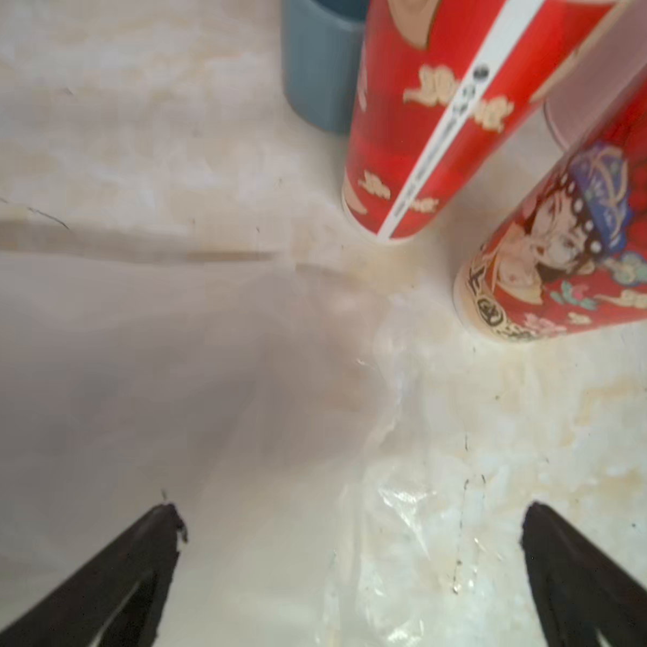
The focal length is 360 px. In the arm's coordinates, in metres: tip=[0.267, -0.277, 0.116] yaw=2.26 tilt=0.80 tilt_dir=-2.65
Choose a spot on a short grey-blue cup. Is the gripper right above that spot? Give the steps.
Short grey-blue cup: at (322, 25)
Going straight down, the gripper lands at: (308, 485)
Error right in the image ≈ -0.009 m, ignoring height (the point only appears right of the landing spot because of the viewpoint)
Error up in the image ≈ 0.199 m
Image right, in the arm's axes = (cos(yaw), sin(yaw)) = (cos(2.26), sin(2.26)) = (-0.636, 0.772)
Image up, in the arm's axes = (-sin(yaw), cos(yaw)) = (-0.772, -0.636)
Move = error right × image right + error up × image up = -0.009 × (-0.636, 0.772) + 0.199 × (-0.772, -0.636) = (-0.148, -0.134) m
Goal = tip + move = (0.267, -0.277) + (-0.148, -0.134) = (0.119, -0.411) m
Length of the move = √((-0.148)² + (-0.134)²) = 0.200 m
Lined up (within 0.02 m)? 0.200 ≥ 0.02, so no
